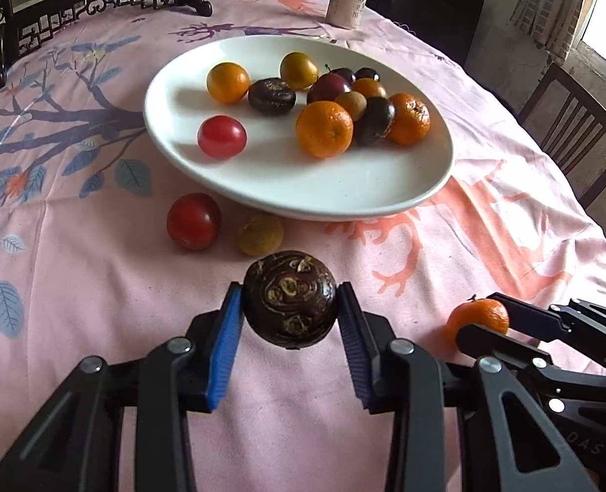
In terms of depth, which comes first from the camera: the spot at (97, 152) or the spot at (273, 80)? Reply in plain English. Closer: the spot at (97, 152)
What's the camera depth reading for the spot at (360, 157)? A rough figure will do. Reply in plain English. Looks like 226 millimeters.
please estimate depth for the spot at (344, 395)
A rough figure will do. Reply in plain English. It's 137 millimeters away.
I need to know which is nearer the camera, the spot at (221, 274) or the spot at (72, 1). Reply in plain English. I'd say the spot at (221, 274).
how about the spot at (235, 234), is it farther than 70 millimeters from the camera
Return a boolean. true
